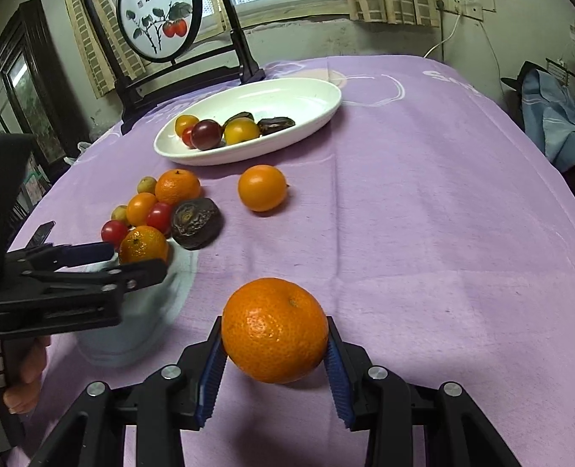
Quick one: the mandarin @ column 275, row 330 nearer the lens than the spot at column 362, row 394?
No.
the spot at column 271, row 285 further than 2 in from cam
Yes.
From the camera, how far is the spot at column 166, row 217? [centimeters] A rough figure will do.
Its depth is about 21 cm.
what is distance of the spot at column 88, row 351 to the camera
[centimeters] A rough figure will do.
15 cm, roughly.
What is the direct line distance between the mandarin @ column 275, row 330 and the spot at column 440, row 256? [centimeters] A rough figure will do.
~12 cm
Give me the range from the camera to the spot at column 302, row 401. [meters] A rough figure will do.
Estimated at 0.11 m.
